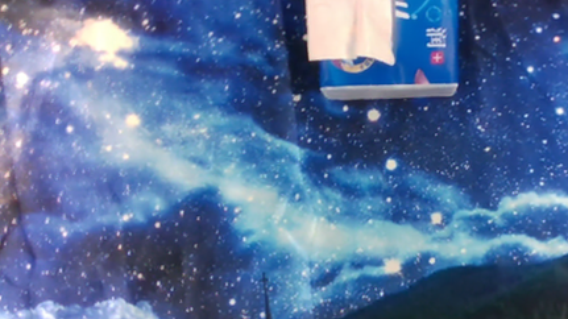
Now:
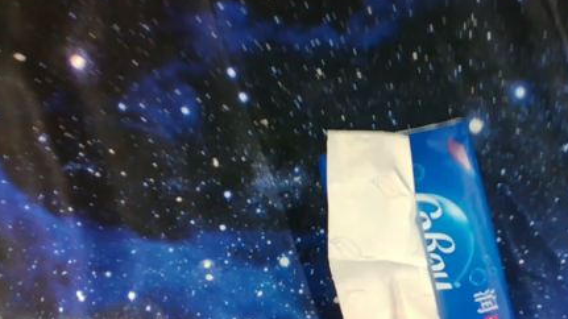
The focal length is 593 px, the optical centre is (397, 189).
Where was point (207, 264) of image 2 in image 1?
out of view
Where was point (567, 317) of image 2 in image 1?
[506, 95]
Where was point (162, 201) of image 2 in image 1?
out of view
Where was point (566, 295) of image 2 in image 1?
[509, 76]
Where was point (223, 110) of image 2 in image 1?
out of view
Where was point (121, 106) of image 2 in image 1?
out of view
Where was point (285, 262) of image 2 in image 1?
out of view
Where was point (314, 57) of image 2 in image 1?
out of view
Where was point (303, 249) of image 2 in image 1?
out of view
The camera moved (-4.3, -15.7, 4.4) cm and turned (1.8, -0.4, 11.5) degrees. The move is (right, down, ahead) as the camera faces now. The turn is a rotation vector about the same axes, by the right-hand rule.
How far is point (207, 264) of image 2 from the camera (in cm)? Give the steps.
In image 1: out of view, so can't triangulate
Estimated depth ~ 39.8 cm
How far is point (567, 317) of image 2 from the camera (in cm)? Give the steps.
In image 1: (506, 95)
Lens distortion: small
Corrected for the turn = (506, 95) rotated by (-1.8, 0.4, -11.5) degrees = (491, 94)
Parallax in y = 94 - 317 = -223 px
Pixels from centre = 94 - 189 = -95 px
Depth = (focal length * move down - pixels from centre * move ahead) / parallax = (593 * (-15.7) - (-95) * 4.4) / (-223) = (-9310.1 - (-418)) / (-223) = -8892.1 / (-223) = 39.9 cm
